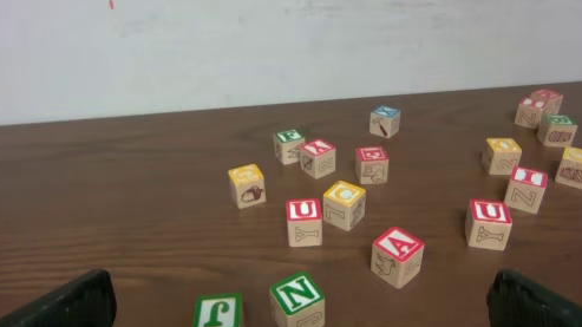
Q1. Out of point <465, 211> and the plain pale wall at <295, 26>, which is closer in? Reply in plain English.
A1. Between point <465, 211> and the plain pale wall at <295, 26>, the one more in the foreground is point <465, 211>.

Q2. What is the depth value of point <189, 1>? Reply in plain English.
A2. Point <189, 1> has a depth from the camera of 536 mm.

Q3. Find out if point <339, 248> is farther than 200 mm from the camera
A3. Yes.

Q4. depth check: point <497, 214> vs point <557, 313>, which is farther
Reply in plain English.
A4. Given point <497, 214> and point <557, 313>, the farther one from the lens is point <497, 214>.

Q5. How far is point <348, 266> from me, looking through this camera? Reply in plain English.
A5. The distance from the camera to point <348, 266> is 321 mm.

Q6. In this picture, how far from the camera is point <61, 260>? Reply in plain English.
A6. The z-distance from the camera to point <61, 260> is 344 mm.

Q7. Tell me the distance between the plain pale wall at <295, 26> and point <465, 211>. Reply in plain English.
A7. The straight-line distance between the plain pale wall at <295, 26> and point <465, 211> is 355 mm.

